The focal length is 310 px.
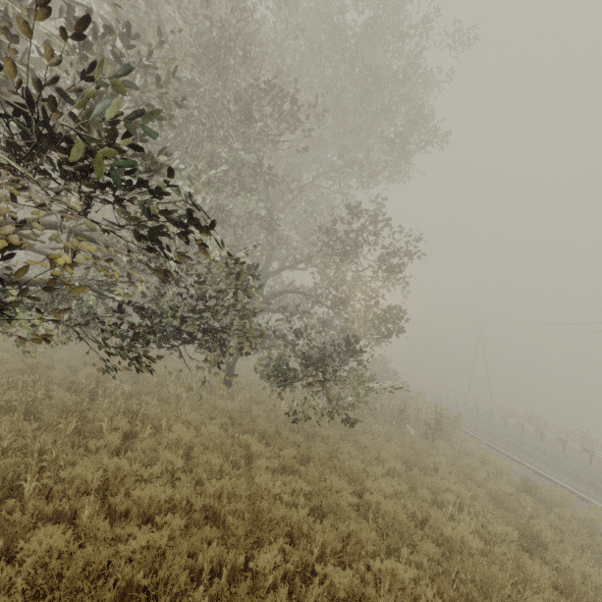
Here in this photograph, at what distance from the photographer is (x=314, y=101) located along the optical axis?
1359 centimetres

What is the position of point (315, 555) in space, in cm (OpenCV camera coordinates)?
(23, 386, 480)

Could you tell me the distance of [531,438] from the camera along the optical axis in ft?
82.4

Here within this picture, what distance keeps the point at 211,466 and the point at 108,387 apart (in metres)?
4.68

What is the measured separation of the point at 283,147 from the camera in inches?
416

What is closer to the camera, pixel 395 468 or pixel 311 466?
pixel 311 466

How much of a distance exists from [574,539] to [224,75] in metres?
14.6

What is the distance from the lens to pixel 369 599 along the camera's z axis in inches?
158

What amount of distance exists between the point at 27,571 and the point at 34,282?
5.05 meters

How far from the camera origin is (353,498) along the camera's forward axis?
693 cm

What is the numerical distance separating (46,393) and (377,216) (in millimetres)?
11117

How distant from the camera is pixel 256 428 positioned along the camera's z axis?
9.53 metres

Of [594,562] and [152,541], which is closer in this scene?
[152,541]

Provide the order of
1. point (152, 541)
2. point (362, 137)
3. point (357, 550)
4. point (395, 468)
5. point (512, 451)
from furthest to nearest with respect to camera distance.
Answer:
point (512, 451)
point (362, 137)
point (395, 468)
point (357, 550)
point (152, 541)

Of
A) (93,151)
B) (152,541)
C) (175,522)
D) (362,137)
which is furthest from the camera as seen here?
(362,137)

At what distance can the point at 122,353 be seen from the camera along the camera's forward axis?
586 cm

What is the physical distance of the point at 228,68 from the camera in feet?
26.4

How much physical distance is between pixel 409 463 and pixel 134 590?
345 inches

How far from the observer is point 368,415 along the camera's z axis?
15722 millimetres

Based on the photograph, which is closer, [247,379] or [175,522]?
[175,522]

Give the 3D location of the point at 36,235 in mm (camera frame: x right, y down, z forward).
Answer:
(-2015, -504, 2418)
